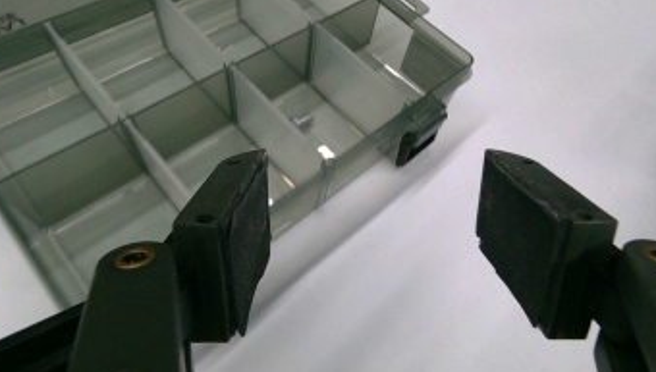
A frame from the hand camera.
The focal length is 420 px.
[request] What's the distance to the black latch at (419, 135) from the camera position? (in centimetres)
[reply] about 19.0 cm
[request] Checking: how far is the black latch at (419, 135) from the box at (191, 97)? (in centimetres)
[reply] about 10.1 cm
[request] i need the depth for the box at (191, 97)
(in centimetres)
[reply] about 17.6 cm
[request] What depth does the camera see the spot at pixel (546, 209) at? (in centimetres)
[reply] about 7.6 cm
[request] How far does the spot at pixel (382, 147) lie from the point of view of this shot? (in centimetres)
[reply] about 19.1 cm
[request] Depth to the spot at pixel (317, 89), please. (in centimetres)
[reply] about 22.8 cm
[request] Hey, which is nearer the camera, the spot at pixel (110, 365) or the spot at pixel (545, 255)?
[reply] the spot at pixel (110, 365)
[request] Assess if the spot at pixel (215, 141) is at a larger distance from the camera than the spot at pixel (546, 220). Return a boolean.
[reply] true
